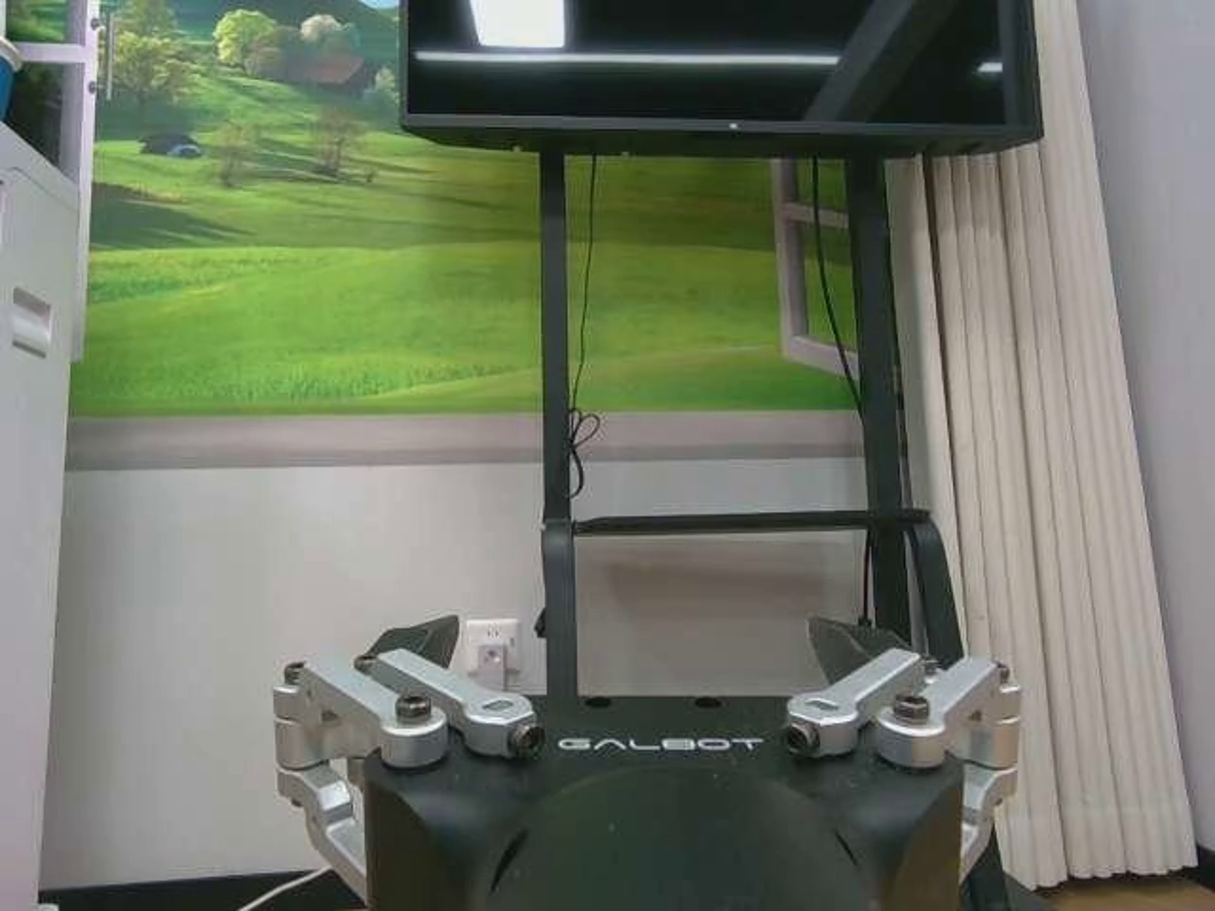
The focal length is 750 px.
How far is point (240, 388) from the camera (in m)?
1.21
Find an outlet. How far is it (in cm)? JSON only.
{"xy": [483, 634], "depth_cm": 120.1}
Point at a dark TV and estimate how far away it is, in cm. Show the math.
Location: (652, 76)
Endpoints: (405, 78), (1035, 78)
Apparent span = 1035 - 405 = 630 px
Physical span: about 94.0 cm
Distance from the camera = focal length * physical span / apparent span = 750 * 94.0 / 630 = 111.9 cm
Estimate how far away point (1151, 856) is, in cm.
113.0
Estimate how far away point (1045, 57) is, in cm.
128.8
